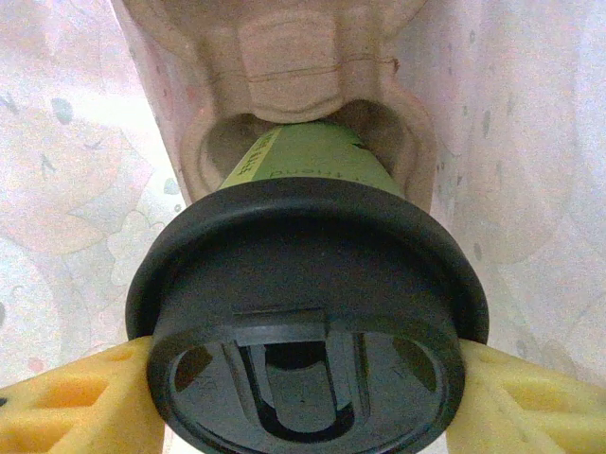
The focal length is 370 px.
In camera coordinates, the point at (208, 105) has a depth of 0.145 m.
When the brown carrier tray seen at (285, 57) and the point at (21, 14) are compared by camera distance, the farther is the brown carrier tray seen at (285, 57).
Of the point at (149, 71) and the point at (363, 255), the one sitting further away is the point at (149, 71).
